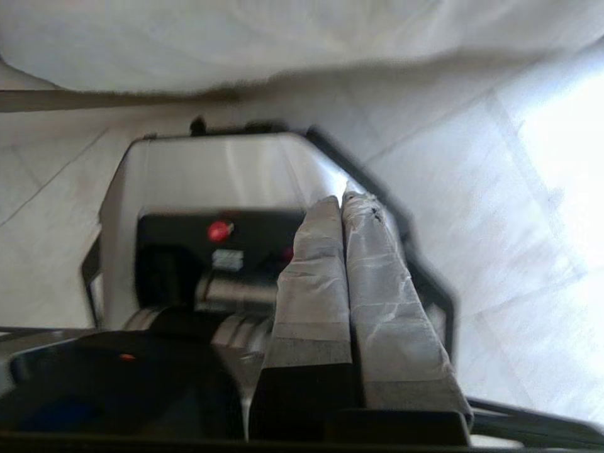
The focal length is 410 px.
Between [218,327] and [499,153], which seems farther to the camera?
[499,153]

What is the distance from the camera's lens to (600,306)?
2.130 feet

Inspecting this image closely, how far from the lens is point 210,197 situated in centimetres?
50.3

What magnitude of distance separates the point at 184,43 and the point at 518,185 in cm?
56.7

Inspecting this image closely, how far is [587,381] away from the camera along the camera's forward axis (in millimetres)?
696

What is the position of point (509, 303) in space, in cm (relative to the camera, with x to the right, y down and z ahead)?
(36.5, 13.5, 69.6)

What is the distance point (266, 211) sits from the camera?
486 millimetres

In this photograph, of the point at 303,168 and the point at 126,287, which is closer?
the point at 303,168

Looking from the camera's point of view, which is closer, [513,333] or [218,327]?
[218,327]

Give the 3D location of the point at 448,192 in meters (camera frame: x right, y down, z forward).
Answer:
(0.246, -0.057, 0.668)

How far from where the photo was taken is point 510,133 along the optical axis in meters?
0.611

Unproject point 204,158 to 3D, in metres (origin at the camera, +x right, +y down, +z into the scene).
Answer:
(-0.115, -0.081, 0.482)

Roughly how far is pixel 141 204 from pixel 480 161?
510 millimetres

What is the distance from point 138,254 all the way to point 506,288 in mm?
600

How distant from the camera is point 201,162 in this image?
0.485 m

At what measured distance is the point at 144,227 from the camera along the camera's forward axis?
0.550 meters

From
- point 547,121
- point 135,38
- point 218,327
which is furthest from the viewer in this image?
point 547,121

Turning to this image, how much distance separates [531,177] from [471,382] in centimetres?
40.4

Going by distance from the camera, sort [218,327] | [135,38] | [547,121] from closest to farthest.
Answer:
[135,38]
[218,327]
[547,121]

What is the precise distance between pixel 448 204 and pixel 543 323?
10.56 inches

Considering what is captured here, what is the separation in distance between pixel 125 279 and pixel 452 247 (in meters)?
0.531

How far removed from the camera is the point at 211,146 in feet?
1.550

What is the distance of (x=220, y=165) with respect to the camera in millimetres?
481
